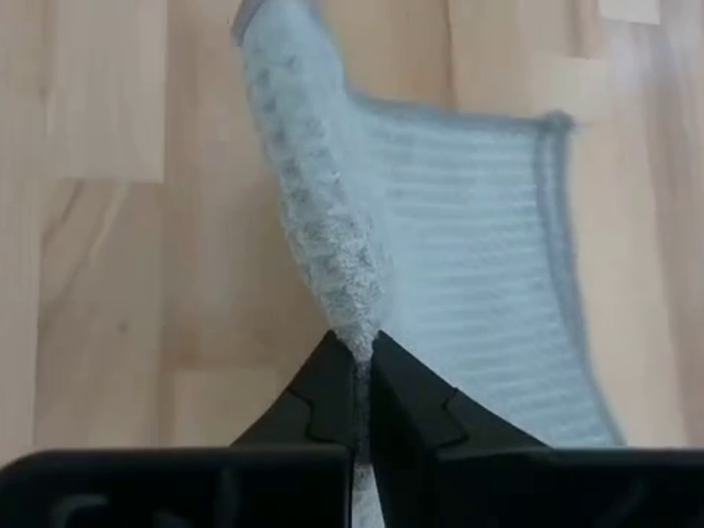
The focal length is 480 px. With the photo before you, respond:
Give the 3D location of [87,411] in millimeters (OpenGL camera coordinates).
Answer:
(-102, -57, -175)

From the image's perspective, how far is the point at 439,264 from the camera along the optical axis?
221 mm

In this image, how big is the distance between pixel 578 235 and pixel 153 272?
0.203m

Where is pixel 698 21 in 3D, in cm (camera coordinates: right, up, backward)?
(20.2, 14.2, -29.0)

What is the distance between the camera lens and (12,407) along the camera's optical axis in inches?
6.62

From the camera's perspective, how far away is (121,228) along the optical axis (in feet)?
0.617

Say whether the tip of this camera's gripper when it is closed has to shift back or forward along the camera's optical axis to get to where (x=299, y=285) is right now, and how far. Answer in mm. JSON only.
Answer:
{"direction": "forward", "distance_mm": 95}

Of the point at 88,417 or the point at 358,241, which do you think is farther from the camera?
the point at 88,417

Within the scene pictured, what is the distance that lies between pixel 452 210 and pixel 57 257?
6.75 inches

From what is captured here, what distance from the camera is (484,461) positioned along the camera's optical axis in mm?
49

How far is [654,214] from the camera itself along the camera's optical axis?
0.260 m

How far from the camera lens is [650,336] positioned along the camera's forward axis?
0.247 m

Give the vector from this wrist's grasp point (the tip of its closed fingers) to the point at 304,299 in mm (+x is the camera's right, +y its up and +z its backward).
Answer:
(-24, 4, -94)

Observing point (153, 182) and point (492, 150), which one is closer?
point (153, 182)

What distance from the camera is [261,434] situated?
0.060 metres

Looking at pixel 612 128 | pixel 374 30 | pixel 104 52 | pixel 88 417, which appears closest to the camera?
pixel 88 417

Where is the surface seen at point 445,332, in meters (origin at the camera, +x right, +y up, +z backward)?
(0.041, -0.031, -0.217)

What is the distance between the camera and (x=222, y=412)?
18.8 cm

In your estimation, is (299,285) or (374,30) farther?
(374,30)

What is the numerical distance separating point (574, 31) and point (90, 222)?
26.3 centimetres

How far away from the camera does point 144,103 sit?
0.651 feet

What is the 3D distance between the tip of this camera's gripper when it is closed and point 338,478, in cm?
7.4

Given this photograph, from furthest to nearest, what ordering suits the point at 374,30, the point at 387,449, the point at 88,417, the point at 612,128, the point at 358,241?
the point at 612,128
the point at 374,30
the point at 88,417
the point at 358,241
the point at 387,449

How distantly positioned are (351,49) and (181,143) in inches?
3.67

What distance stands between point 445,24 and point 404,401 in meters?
0.226

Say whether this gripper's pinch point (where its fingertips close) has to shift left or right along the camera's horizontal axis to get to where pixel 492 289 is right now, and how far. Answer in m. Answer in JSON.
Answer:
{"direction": "right", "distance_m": 0.062}

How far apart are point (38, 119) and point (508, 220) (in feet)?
0.698
